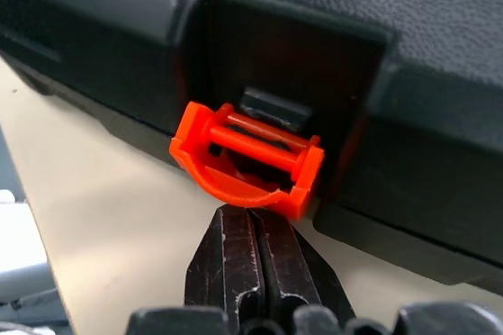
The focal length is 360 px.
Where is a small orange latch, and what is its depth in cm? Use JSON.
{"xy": [204, 128], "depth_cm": 7.1}
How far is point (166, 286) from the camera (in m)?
0.107
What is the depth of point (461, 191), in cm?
6.2
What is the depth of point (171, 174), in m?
0.125
